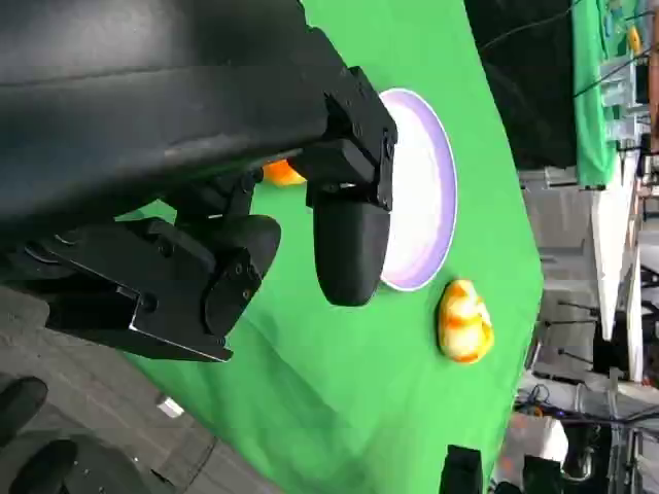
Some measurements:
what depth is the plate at 45.5 centimetres
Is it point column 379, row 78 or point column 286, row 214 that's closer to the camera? point column 286, row 214
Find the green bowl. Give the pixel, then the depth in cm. green bowl not found
